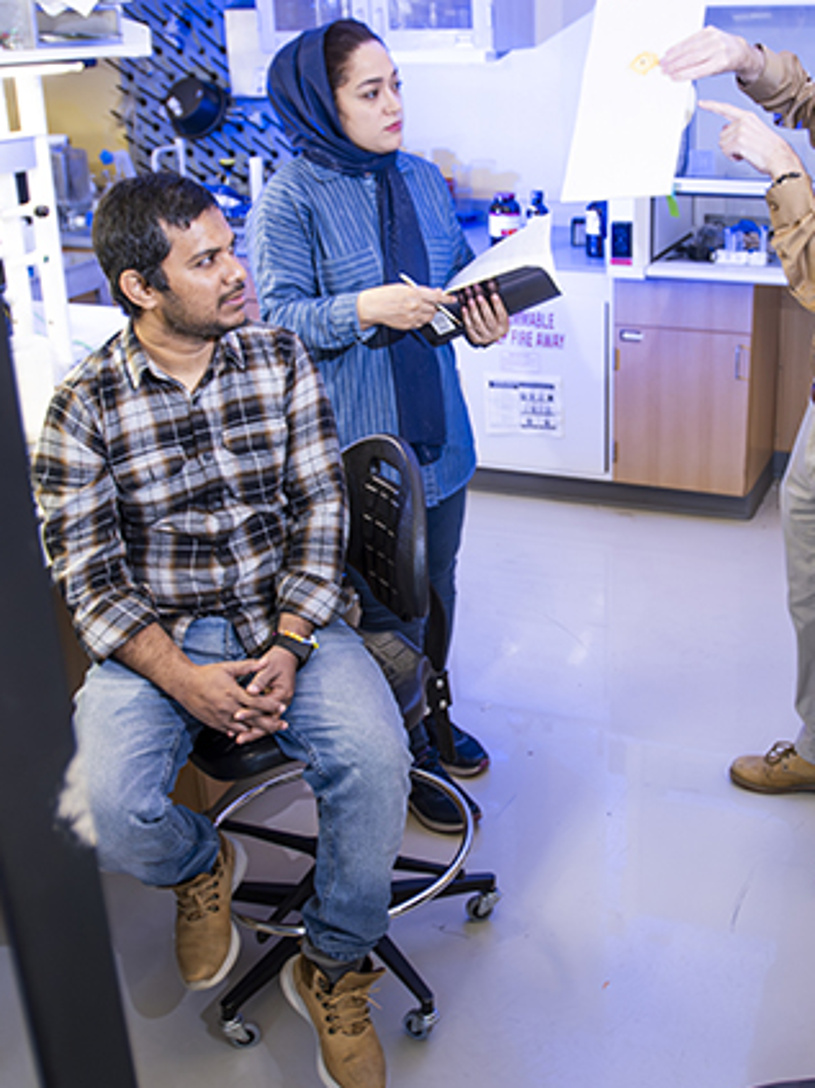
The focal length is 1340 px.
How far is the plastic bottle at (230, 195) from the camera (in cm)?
473.4
